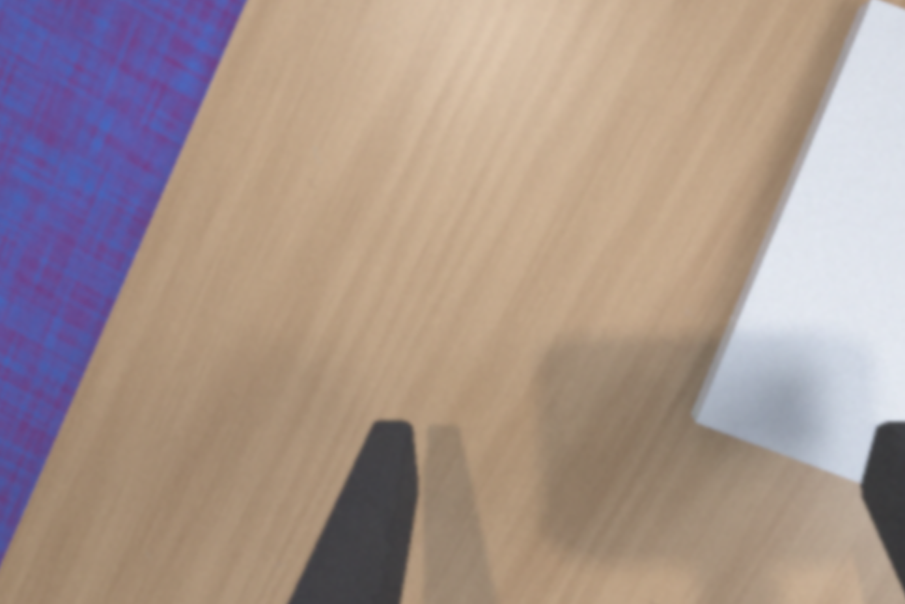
> On which side, left or right, of the fingers is the point at 136,113?
Left
> Estimate how far from the lens the point at 136,113 is.
About 16.6 cm
